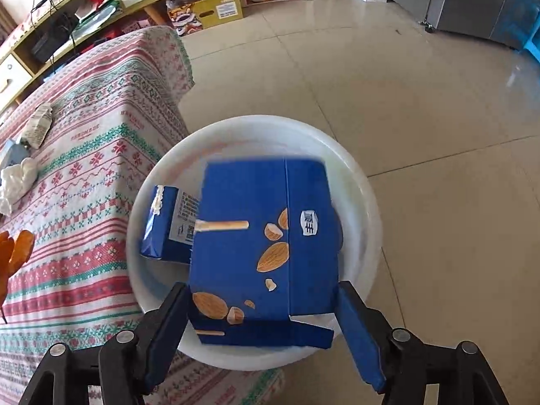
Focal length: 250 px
the blue snack box at (x=267, y=225) or the smaller blue carton at (x=171, y=219) nearer camera:
the blue snack box
the blue snack box at (x=267, y=225) grasp width:
67 mm
